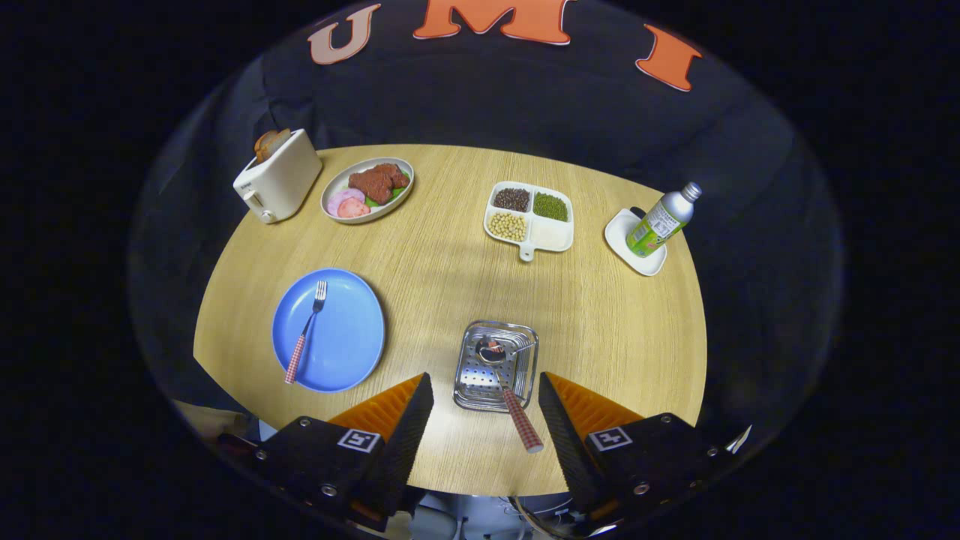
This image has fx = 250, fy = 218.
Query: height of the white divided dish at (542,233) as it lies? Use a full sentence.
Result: The white divided dish at (542,233) rises 1.9 centimeters from the work surface.
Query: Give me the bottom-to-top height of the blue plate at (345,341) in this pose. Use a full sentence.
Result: The blue plate at (345,341) rises 1.8 centimeters from the work surface.
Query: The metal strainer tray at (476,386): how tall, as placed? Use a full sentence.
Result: In this pose, the height of the metal strainer tray at (476,386) is 4.0 centimeters.
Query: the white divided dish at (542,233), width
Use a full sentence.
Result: For the white divided dish at (542,233), the width is 15.1 centimeters.
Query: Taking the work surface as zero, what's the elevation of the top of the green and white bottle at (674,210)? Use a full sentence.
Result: Measured up from the work surface, the highest point of the green and white bottle at (674,210) is at 15.9 centimeters.
